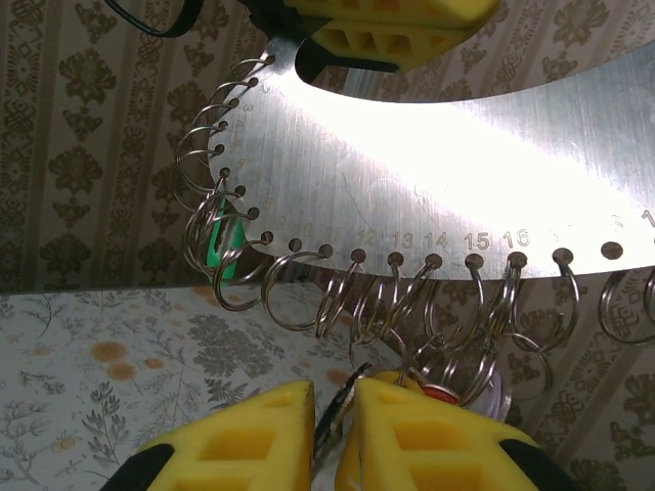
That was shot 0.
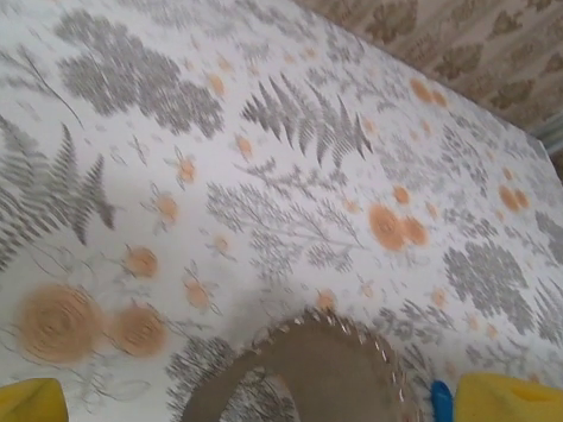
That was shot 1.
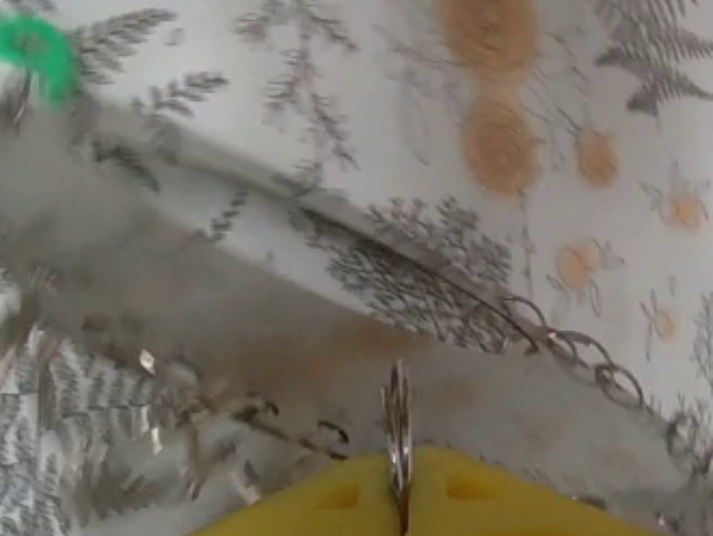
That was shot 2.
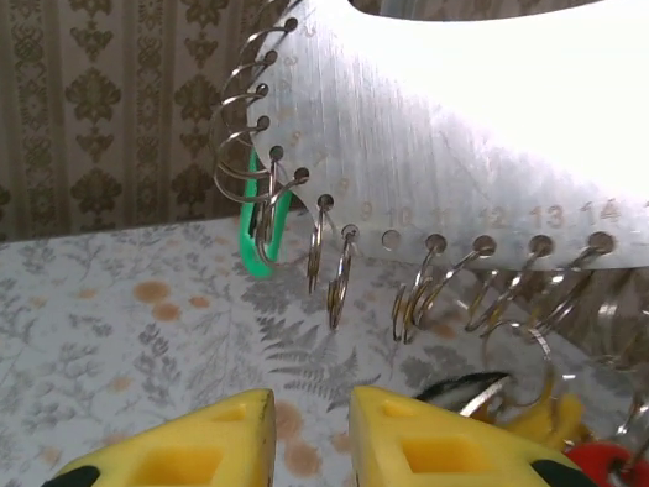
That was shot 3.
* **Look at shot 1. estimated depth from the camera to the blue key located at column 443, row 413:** 35 cm
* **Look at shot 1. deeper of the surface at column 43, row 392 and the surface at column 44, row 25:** the surface at column 44, row 25
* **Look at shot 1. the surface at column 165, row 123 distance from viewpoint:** 32 cm
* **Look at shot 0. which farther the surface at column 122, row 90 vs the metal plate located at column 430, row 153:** the surface at column 122, row 90
